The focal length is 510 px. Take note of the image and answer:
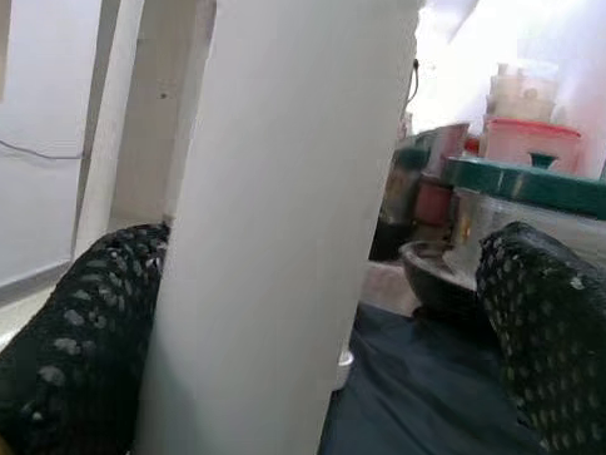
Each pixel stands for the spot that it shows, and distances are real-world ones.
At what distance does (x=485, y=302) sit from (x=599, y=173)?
1041 millimetres

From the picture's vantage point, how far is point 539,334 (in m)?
0.08

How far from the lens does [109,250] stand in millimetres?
79

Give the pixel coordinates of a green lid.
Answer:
[559,184]

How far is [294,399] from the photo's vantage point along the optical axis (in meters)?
0.07

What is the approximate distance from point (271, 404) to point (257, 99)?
0.131 ft

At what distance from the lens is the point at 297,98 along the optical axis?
6.0cm

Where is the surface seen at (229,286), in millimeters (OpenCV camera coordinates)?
(-9, 8, 65)

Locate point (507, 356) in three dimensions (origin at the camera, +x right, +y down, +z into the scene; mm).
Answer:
(34, 22, 87)

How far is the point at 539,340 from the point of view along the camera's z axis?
7.8 centimetres

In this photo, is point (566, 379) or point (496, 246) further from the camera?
point (496, 246)

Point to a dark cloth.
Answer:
(426, 433)

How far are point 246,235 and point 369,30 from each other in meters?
0.03

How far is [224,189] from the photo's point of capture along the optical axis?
2.51 inches

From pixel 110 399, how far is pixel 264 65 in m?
0.04

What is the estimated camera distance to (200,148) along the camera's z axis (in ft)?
0.21

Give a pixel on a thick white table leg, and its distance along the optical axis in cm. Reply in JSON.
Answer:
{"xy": [291, 206], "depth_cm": 6.3}

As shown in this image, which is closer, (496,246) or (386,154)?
(386,154)

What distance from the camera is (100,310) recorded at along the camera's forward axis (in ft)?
0.22
